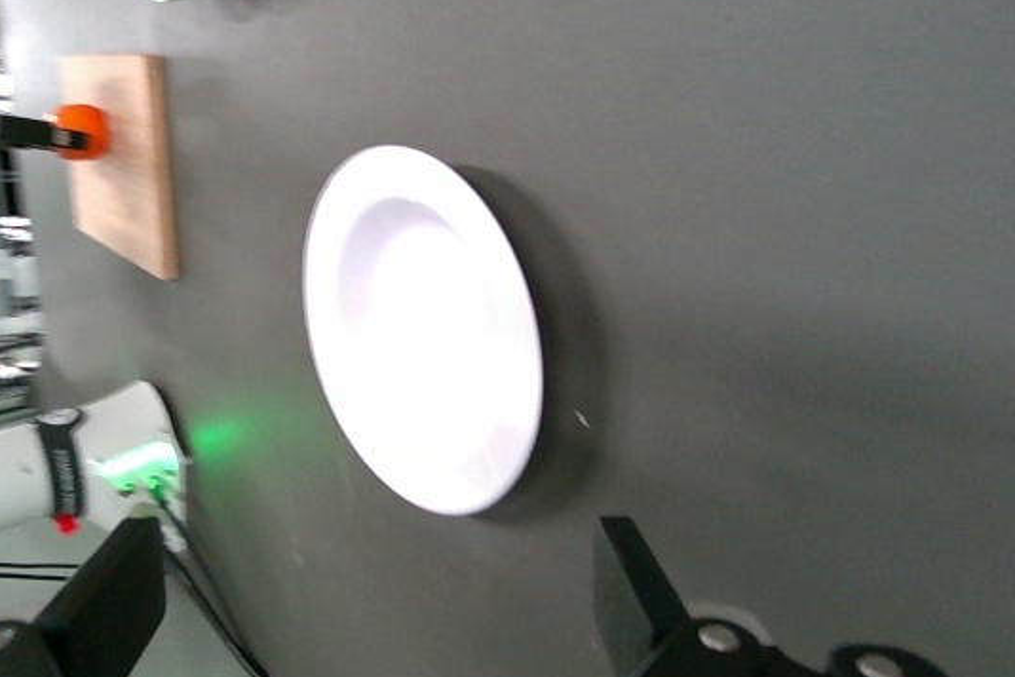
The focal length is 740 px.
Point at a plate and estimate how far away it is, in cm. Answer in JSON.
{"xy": [421, 326], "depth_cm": 46.0}
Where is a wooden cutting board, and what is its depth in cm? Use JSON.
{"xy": [122, 193], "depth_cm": 86.2}
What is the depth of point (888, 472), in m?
0.270
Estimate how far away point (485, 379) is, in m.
0.408
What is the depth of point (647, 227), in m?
0.333
